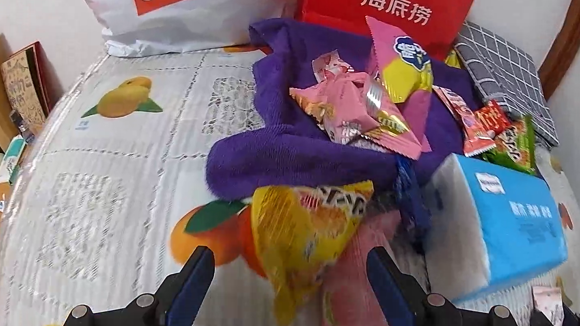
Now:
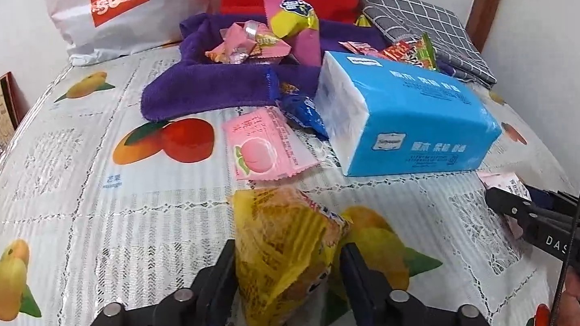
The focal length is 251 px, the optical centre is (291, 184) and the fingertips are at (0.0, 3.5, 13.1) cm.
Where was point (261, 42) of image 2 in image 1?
[384, 124]
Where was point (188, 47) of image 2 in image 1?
[270, 80]
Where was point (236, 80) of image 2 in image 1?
[341, 165]
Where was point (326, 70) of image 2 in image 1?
[449, 178]
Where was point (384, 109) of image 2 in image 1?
[502, 277]
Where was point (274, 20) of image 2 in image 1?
[387, 71]
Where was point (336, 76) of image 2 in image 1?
[460, 198]
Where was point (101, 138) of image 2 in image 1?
[149, 205]
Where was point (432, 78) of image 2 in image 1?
[535, 202]
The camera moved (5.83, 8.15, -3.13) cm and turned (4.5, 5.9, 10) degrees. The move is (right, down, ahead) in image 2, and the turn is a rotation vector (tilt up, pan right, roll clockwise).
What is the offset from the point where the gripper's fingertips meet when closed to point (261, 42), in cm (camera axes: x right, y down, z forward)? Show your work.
Match in image 1: (384, 124)
Lens distortion: too large to triangulate
Estimated depth ≈ 17.8 cm
Right of the camera ≈ -2.4 cm
Down from the camera ≈ -11.5 cm
Offset = (right, down, depth) - fingertips = (-2.4, -11.5, 17.8) - (0.0, 3.5, 13.1) = (-2.4, -15.0, 4.7) cm
Between the fingers? no
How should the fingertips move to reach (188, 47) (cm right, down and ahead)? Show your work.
Match in image 1: (270, 80)
Lens distortion: too large to triangulate
Estimated depth ≈ 21.7 cm
Right of the camera ≈ -10.8 cm
Down from the camera ≈ -14.4 cm
Offset = (right, down, depth) - fingertips = (-10.8, -14.4, 21.7) - (0.0, 3.5, 13.1) = (-10.8, -17.9, 8.6) cm
Between the fingers? no
